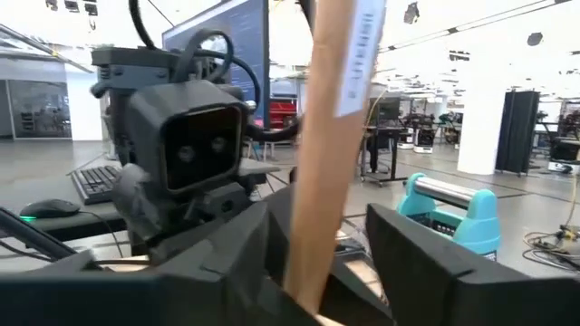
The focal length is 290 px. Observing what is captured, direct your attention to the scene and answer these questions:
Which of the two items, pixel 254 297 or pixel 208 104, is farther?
pixel 208 104

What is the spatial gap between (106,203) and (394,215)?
0.945 m

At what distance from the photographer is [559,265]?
246.0 centimetres

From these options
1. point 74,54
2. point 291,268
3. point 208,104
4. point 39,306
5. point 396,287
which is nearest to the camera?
point 39,306

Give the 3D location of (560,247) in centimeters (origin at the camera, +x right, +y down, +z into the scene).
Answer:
(251.8, 77.5, 273.5)

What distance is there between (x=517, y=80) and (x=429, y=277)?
20.667ft

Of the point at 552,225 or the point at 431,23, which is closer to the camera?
the point at 552,225

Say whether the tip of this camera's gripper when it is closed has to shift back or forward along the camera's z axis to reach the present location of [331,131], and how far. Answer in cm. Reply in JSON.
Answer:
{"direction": "back", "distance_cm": 2.5}

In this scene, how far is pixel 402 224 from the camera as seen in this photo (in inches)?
3.25

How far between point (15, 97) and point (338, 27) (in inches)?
282.34

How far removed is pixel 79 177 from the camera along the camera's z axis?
101.0cm

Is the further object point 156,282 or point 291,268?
point 291,268

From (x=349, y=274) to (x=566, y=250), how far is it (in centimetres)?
365.7

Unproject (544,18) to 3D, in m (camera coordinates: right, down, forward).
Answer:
(3.928, -2.274, 4.547)

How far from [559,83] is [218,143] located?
6487mm

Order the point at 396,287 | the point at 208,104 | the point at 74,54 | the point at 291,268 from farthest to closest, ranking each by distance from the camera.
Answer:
the point at 74,54, the point at 208,104, the point at 291,268, the point at 396,287

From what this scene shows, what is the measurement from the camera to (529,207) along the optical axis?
3727 millimetres

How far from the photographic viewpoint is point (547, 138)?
503.7cm

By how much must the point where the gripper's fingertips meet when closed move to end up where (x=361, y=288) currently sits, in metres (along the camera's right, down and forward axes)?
(0.016, 0.029, 0.003)

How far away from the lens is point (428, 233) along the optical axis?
7.5 centimetres

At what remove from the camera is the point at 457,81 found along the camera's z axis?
5.379 m

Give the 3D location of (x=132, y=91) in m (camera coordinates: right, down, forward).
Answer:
(-0.100, -0.046, 0.185)

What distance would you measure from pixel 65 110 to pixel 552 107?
27.921ft

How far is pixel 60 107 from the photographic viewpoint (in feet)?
17.476

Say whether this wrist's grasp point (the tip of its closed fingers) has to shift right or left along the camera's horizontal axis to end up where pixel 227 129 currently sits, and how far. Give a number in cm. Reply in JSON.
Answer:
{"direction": "left", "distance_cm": 4.5}

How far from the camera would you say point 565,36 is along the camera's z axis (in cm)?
453.6

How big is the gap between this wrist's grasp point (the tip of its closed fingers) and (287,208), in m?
0.042
